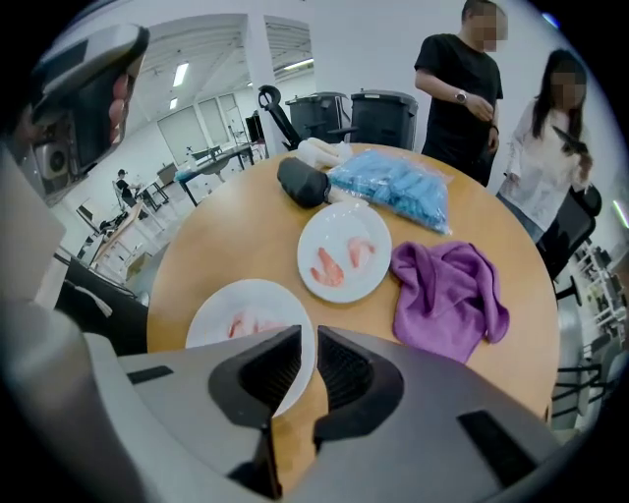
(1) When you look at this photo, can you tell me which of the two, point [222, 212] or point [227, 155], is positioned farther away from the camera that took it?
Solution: Point [227, 155] is further away.
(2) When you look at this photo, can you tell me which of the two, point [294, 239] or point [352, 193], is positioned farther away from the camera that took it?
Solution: Point [352, 193] is further away.
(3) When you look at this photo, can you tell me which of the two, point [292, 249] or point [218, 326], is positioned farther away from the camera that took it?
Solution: Point [292, 249] is further away.
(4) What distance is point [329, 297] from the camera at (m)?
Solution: Depth: 0.15 meters.
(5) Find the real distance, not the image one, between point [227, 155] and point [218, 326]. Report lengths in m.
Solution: Somewhere around 2.08 meters.
